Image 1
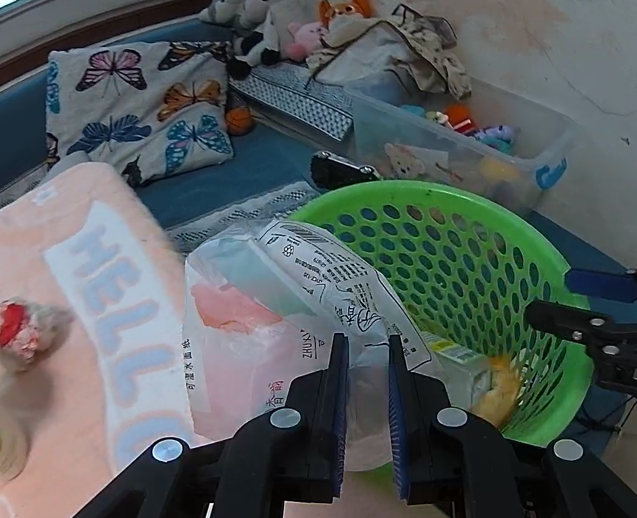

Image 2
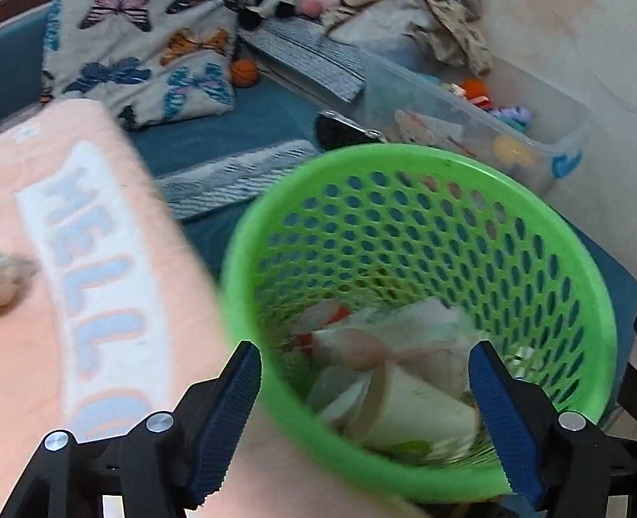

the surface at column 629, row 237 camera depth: 63.3 centimetres
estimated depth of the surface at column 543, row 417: 7.1 centimetres
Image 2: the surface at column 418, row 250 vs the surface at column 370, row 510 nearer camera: the surface at column 370, row 510
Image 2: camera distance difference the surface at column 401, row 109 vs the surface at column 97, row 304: 46.1 centimetres
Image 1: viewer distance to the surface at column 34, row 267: 31.3 centimetres
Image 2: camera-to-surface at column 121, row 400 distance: 17.7 centimetres
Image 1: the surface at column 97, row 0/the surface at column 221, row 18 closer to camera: the surface at column 221, row 18
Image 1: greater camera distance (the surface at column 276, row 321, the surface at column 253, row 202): the surface at column 253, row 202
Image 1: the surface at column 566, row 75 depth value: 60.8 centimetres
